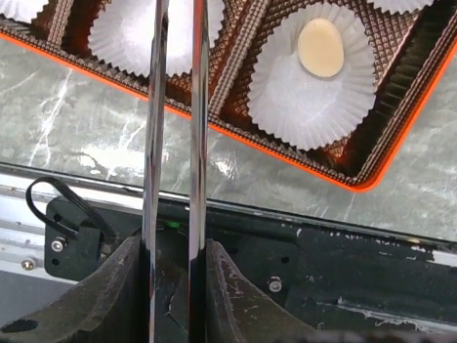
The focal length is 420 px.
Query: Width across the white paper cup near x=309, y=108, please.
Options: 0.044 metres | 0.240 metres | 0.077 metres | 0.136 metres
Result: 0.077 metres
